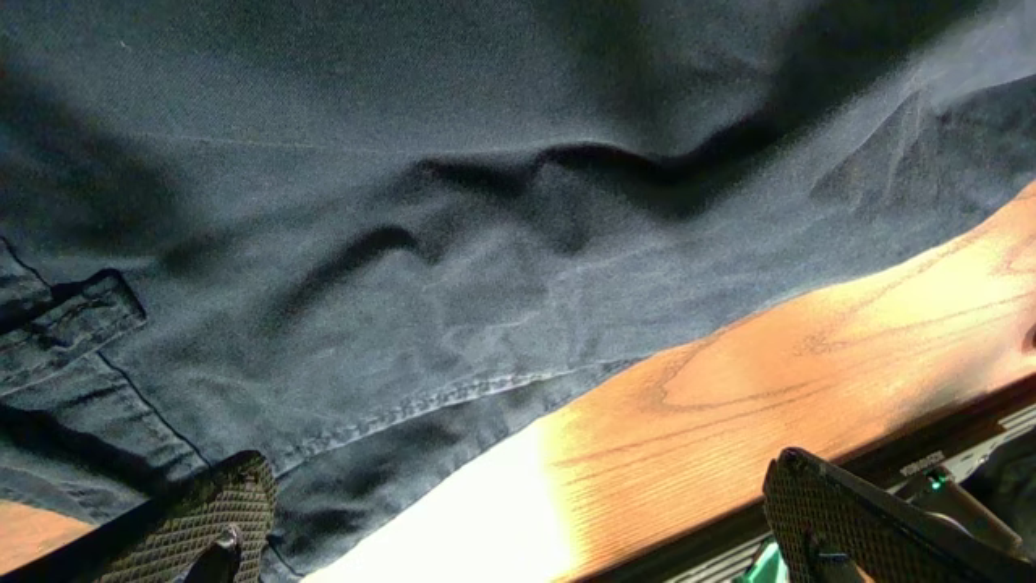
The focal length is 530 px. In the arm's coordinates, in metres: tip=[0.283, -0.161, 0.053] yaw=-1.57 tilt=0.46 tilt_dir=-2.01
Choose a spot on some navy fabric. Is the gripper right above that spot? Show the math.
Navy fabric: pixel (454, 211)
Going straight down, the gripper lands at: (427, 294)
Error right in the picture ~ 0.009 m
Error up in the picture ~ 0.022 m
Picture right, in the arm's axes = (cos(yaw), sin(yaw)) = (cos(-1.57), sin(-1.57)) = (0.001, -1.000)
Picture up, in the arm's axes = (-sin(yaw), cos(yaw)) = (1.000, 0.001)
Move = error right * picture right + error up * picture up = 0.009 * (0.001, -1.000) + 0.022 * (1.000, 0.001) = (0.022, -0.009) m
Goal = tip + move = (0.283, -0.161) + (0.022, -0.009) = (0.305, -0.170) m
Distance to move = sqrt(0.022**2 + (-0.009)**2) = 0.024 m
Lined up (within 0.02 m)? 0.024 >= 0.02, so no
